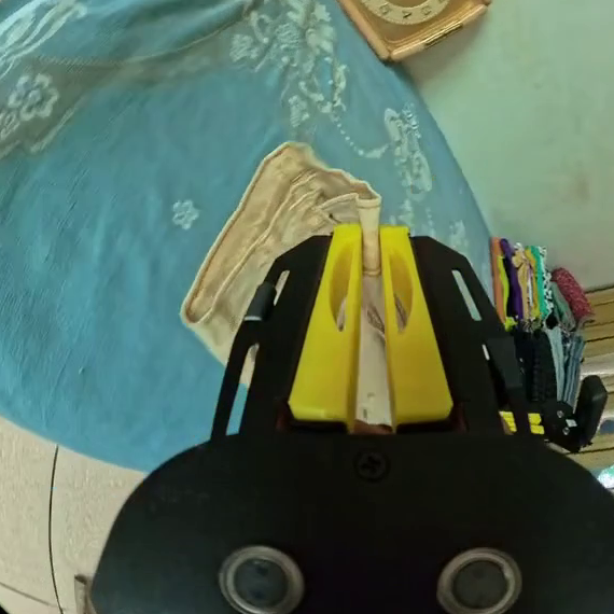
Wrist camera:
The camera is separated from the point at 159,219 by twenty-two centimetres.
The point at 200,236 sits twenty-five centimetres from the camera.
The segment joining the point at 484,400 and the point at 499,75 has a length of ninety-eight centimetres.
